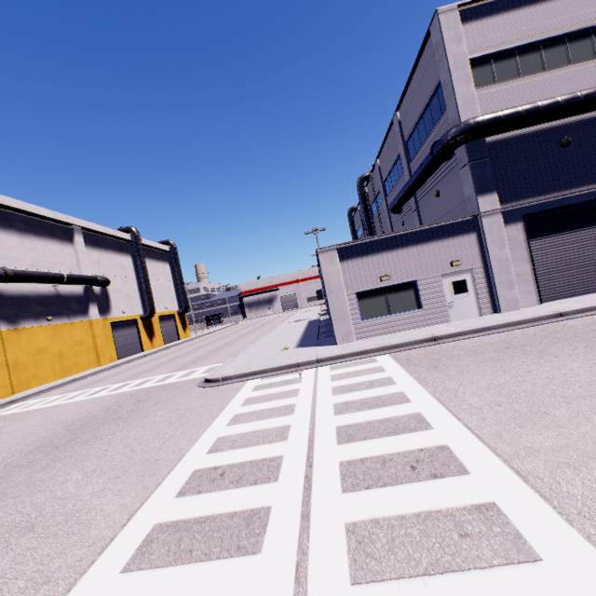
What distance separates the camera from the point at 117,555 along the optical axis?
13.5 feet

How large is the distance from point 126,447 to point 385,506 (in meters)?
7.14

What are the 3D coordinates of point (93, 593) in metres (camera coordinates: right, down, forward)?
(-2.45, 3.55, 3.58)

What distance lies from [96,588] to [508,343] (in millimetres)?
11826

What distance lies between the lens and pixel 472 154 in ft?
47.0

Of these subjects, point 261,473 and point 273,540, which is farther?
point 261,473

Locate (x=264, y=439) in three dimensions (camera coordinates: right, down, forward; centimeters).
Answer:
(-77, 320, 677)

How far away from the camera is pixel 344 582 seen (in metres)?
3.07

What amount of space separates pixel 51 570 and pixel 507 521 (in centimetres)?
593

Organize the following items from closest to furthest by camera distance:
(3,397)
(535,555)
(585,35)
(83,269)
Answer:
(535,555) < (585,35) < (3,397) < (83,269)

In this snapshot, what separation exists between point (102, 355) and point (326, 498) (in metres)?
34.3

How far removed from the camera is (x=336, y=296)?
14953 millimetres

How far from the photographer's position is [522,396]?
20.4ft

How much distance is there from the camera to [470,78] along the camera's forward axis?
1429 cm

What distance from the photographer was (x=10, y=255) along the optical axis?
24.5 m

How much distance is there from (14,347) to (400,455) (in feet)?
98.7

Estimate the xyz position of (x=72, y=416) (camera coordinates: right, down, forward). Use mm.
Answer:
(-9674, 5086, 12766)

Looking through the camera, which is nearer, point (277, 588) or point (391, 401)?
point (277, 588)

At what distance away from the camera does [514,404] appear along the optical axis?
596 centimetres

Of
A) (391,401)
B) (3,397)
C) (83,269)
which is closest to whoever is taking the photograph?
(391,401)

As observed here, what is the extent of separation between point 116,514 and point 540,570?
593 cm

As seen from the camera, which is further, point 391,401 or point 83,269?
point 83,269

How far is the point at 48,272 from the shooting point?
26172mm
